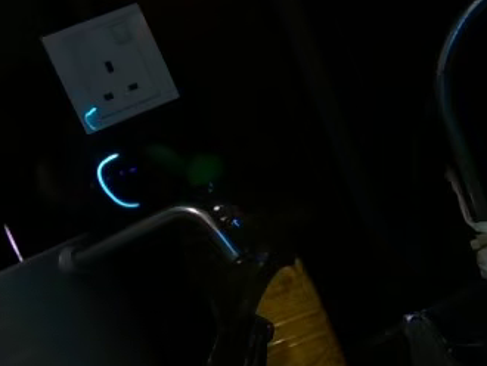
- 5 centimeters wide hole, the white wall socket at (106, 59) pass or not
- no
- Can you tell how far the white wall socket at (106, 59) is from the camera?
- I'd estimate 46.6 centimeters.
